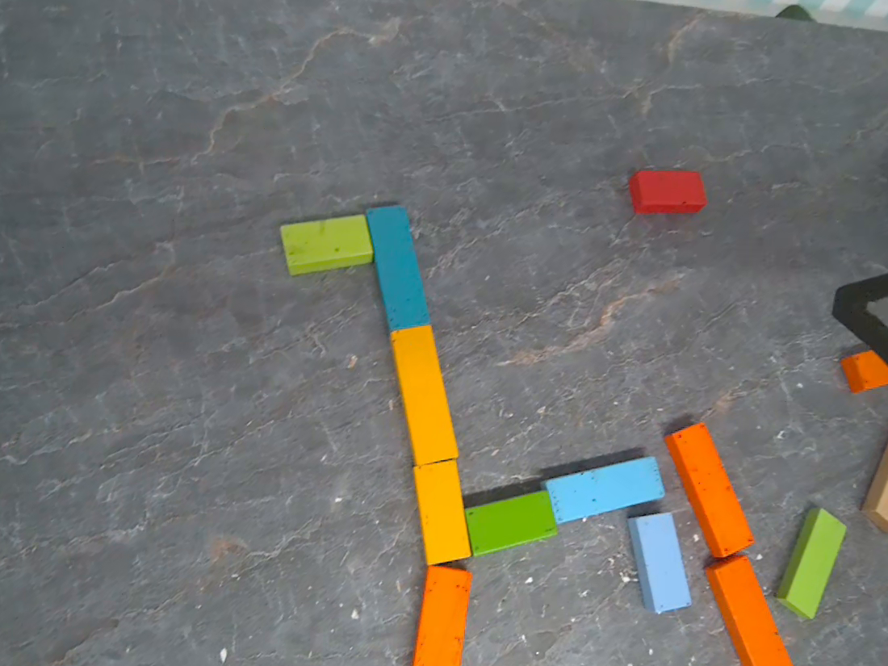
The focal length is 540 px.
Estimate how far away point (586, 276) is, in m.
0.434
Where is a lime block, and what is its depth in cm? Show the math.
Pixel: (324, 245)
Edge pixels: (284, 251), (371, 238)
Apparent span = sqrt((371 - 284)^2 + (251 - 238)^2) = 88 px
Actual span ≈ 6.1 cm
Distance from the camera = focal length * actual span / apparent span = 540 * 6.1 / 88 = 37.4 cm
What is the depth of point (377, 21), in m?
0.452
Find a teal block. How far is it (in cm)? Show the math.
Pixel: (397, 270)
Edge pixels: (384, 208), (410, 327)
Apparent span = sqrt((410 - 384)^2 + (327 - 208)^2) = 122 px
Actual span ≈ 8.8 cm
Distance from the camera = focal length * actual span / apparent span = 540 * 8.8 / 122 = 39.0 cm
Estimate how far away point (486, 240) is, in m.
0.424
